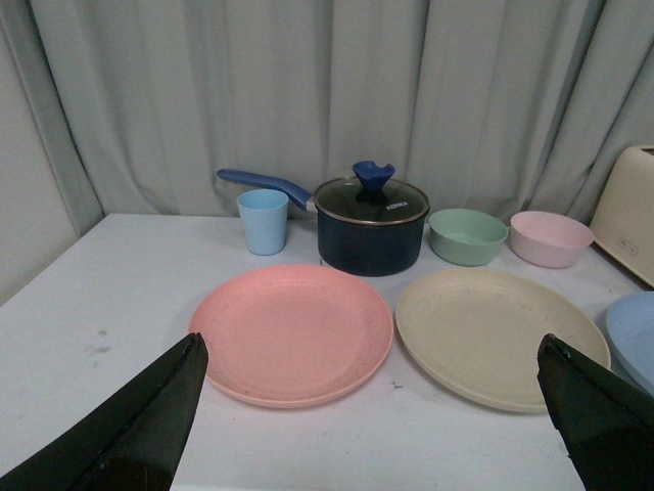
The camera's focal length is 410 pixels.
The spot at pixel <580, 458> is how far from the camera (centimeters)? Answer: Roughly 8.5 cm from the viewpoint.
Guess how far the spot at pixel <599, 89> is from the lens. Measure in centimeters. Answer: 57.1 cm from the camera.
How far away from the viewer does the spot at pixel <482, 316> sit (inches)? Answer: Depth: 19.6 in.
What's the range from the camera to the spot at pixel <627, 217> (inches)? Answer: It's roughly 23.4 in from the lens.
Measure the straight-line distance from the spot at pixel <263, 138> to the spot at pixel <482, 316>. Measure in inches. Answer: It comes to 15.9 in.
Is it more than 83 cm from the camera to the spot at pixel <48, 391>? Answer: no
